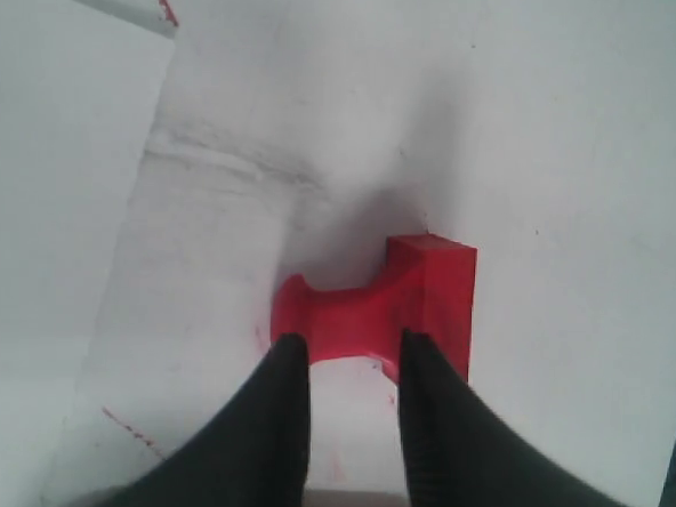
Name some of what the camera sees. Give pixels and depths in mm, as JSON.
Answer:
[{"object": "red stamp", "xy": [383, 304], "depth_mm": 143}]

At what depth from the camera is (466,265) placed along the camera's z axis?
145 mm

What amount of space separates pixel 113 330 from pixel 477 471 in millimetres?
89

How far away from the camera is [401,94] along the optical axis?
154 mm

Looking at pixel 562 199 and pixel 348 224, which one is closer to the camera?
pixel 348 224

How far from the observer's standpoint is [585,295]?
211 millimetres

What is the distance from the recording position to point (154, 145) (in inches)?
4.89

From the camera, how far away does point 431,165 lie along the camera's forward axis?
0.536 feet

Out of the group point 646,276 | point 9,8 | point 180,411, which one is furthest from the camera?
point 646,276

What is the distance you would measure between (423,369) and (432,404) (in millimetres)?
12

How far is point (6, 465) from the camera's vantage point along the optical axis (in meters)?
0.122

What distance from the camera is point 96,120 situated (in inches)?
4.62

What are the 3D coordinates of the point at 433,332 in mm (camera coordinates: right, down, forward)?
(24, 20, 142)

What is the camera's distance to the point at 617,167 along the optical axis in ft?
0.674

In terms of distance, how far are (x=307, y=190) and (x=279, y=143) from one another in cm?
1.4

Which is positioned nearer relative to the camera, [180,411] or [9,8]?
[9,8]

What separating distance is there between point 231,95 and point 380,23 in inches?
1.82

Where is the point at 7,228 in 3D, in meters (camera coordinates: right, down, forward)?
(-0.065, -0.005, 0.114)
